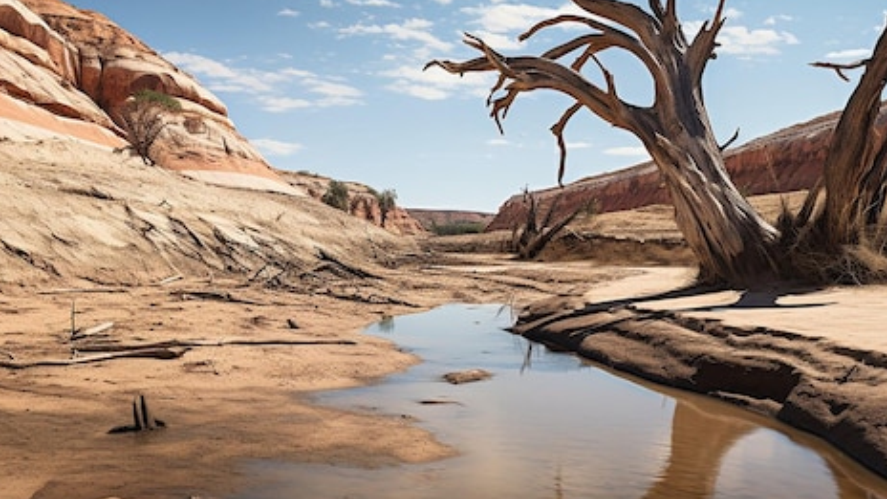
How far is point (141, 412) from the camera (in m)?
3.203
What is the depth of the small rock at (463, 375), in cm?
513.3
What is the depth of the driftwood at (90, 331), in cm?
532.0
